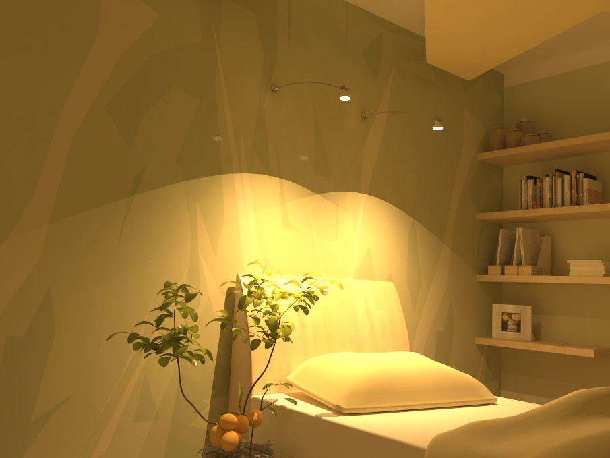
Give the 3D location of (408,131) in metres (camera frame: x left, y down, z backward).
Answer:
(-0.61, -0.57, -3.53)

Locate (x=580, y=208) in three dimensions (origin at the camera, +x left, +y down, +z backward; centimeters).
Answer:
(-156, -11, -341)

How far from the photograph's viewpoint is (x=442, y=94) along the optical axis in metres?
3.76

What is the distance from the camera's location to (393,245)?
340 centimetres

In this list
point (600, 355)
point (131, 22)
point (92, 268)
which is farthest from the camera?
point (600, 355)

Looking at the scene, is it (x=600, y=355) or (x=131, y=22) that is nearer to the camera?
(x=131, y=22)

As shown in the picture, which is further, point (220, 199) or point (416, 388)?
point (220, 199)

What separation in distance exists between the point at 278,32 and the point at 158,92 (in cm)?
75

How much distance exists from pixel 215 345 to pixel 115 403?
48cm

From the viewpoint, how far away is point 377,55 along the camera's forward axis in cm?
339

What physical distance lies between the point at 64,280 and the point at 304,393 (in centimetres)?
110

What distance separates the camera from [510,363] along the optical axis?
13.1 ft

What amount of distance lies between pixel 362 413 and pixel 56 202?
1382mm

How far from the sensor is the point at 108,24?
2.38 metres

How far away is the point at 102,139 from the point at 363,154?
1460 mm

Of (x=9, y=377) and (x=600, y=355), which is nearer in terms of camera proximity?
(x=9, y=377)

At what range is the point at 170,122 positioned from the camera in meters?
2.53

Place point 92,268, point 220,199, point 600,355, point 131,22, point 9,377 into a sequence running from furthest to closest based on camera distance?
point 600,355 > point 220,199 > point 131,22 > point 92,268 > point 9,377

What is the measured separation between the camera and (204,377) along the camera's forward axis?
102 inches

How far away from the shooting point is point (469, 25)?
2.94 meters

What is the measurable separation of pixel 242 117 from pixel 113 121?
0.63 meters

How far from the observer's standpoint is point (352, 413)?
7.27 feet

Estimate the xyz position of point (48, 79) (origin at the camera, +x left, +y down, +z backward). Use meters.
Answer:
(0.96, -0.56, -2.22)
